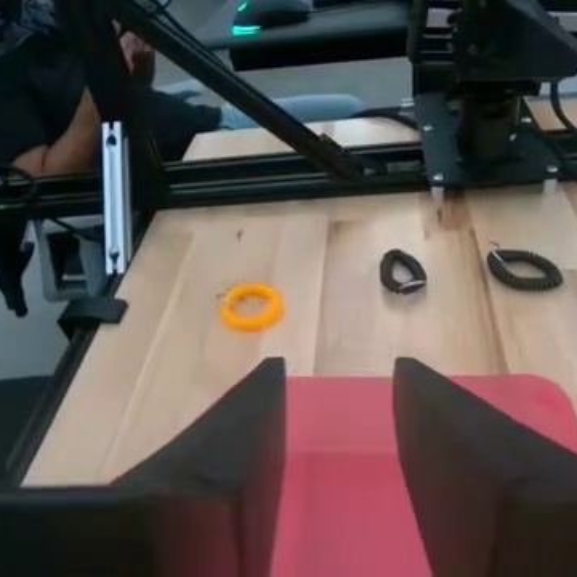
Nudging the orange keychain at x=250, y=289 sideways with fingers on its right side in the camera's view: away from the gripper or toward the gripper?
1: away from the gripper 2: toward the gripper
1: away from the gripper
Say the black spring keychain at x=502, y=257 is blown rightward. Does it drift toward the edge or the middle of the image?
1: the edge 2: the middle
1: the edge
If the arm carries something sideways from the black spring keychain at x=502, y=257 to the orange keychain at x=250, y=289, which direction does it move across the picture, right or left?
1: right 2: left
2: left
